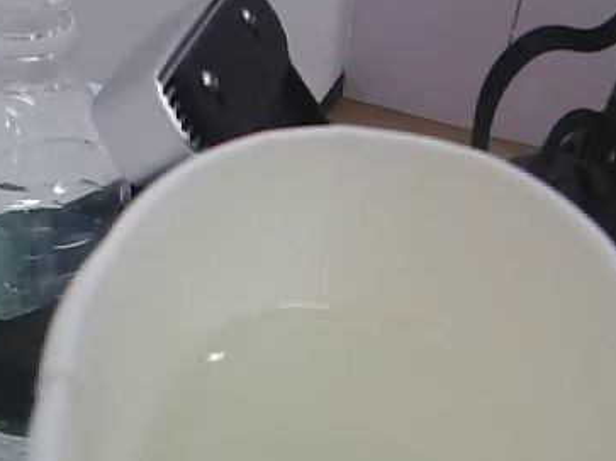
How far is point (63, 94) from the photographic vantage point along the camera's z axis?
24.3 cm

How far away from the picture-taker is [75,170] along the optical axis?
24.6cm

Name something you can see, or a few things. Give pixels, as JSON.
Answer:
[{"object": "cup", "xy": [380, 397]}]

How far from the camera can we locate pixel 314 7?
176.4cm

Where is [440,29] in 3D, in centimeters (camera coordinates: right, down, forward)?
(33.7, -51.1, 214.5)

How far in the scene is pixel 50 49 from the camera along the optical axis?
0.234m

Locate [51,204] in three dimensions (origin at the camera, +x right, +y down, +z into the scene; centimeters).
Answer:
(-7.4, -0.7, 24.4)

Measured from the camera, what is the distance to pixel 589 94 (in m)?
2.100

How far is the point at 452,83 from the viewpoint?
7.237ft

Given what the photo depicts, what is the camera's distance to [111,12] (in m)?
0.956

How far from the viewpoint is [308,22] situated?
5.713ft
